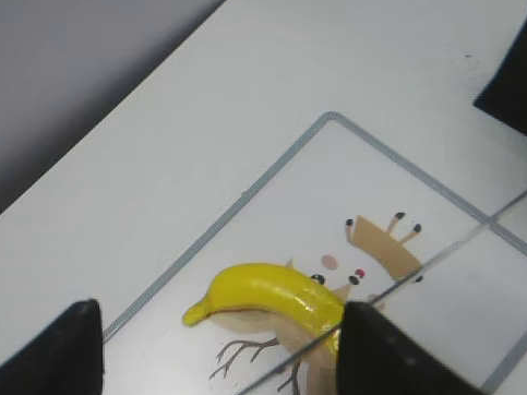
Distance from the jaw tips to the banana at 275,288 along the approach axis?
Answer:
22.7 cm.
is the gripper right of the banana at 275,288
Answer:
No.
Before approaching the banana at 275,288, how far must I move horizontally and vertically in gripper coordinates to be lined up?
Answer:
Right by 4.2 cm; down by 11.7 cm.
